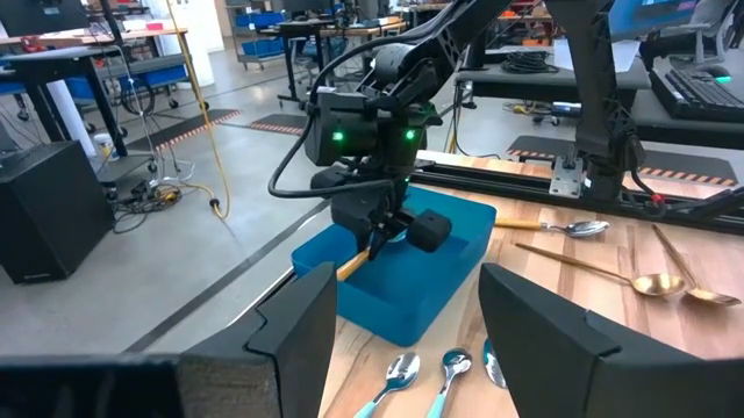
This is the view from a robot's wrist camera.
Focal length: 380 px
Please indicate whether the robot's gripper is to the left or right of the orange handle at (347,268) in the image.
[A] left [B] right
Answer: B
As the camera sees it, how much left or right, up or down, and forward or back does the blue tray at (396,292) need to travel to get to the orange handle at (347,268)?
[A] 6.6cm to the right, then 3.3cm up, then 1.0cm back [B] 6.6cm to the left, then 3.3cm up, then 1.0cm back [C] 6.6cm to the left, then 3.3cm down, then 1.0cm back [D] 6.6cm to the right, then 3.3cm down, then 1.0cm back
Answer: B
